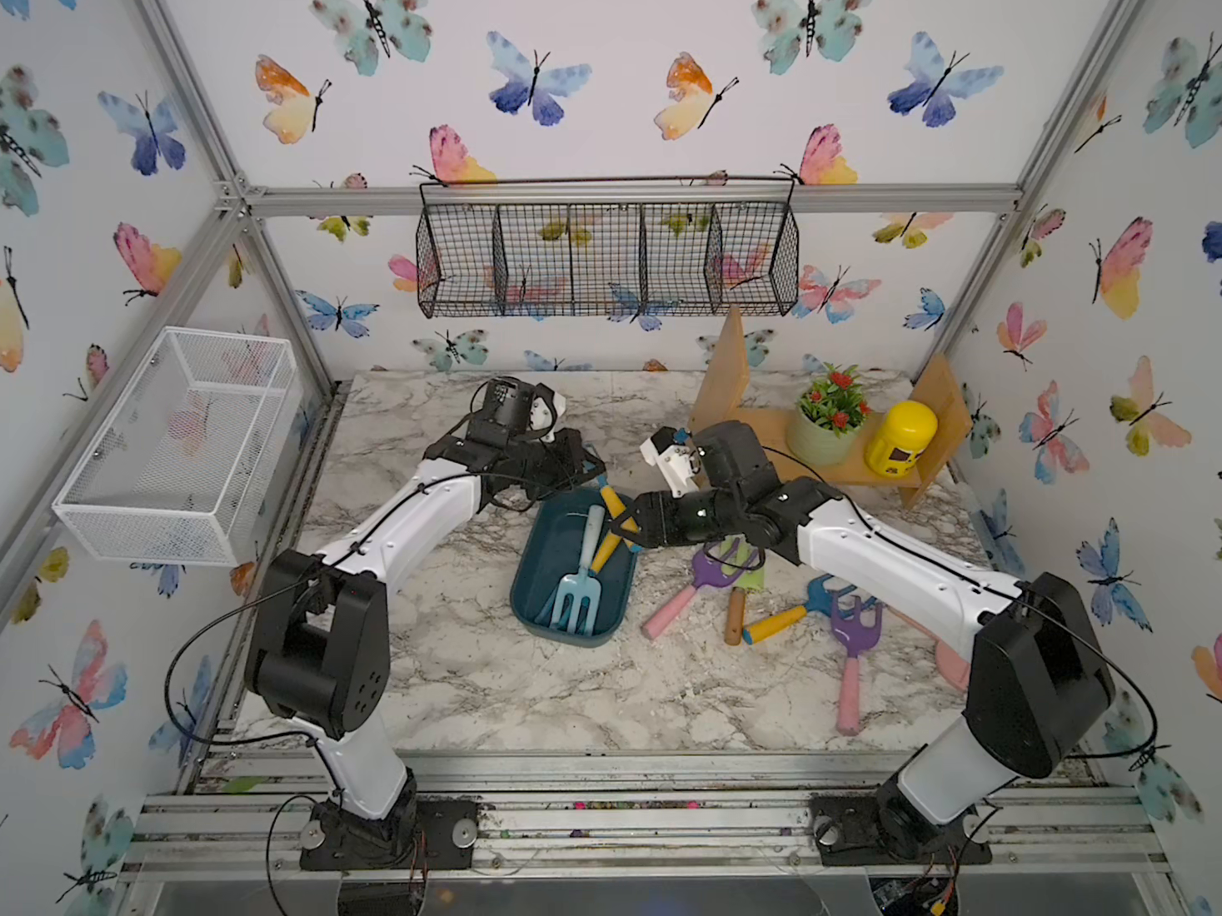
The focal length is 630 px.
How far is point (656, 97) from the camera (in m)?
0.877
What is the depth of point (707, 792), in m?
0.793
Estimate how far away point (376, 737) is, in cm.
58.1
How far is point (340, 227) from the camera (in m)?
1.011
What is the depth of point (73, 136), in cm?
68.6
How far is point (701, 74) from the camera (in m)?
0.851
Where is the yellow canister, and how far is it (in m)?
(907, 428), 0.921 m
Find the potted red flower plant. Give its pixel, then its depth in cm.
(837, 387), 90.1 cm
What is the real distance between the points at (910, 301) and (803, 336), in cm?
19.2
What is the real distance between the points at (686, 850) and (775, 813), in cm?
12.0
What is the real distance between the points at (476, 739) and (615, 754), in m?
0.184
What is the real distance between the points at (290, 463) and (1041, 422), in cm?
126.7
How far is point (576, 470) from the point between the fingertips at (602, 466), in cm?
11.4
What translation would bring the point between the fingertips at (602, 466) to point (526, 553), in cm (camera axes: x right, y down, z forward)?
-11.1, 12.9, 4.8
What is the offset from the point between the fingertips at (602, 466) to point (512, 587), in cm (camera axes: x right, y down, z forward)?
-12.7, 17.2, 1.5
